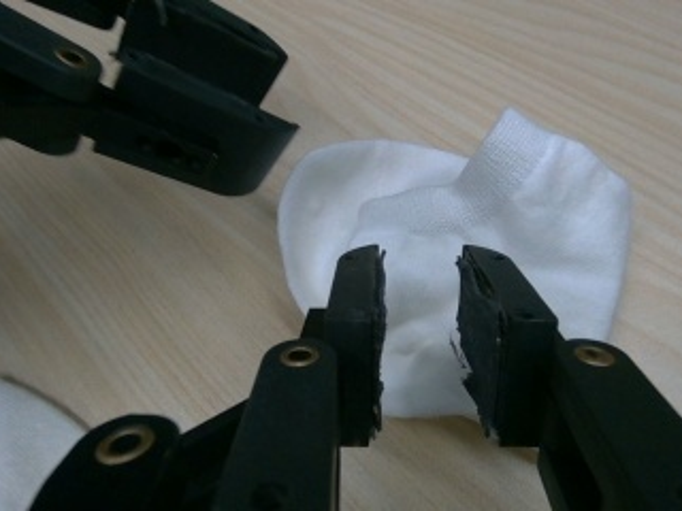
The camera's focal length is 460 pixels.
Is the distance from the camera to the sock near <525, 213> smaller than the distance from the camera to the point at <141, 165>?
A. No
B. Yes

A.

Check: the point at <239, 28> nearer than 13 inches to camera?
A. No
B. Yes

B.

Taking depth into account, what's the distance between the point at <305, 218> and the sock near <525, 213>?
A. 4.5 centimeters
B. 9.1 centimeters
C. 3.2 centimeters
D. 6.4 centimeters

D.

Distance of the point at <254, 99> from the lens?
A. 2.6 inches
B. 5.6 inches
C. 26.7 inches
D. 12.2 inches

B.

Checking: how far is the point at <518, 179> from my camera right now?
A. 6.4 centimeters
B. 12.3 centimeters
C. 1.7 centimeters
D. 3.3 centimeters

B.

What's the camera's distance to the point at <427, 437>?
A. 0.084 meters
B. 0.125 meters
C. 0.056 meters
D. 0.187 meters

B.

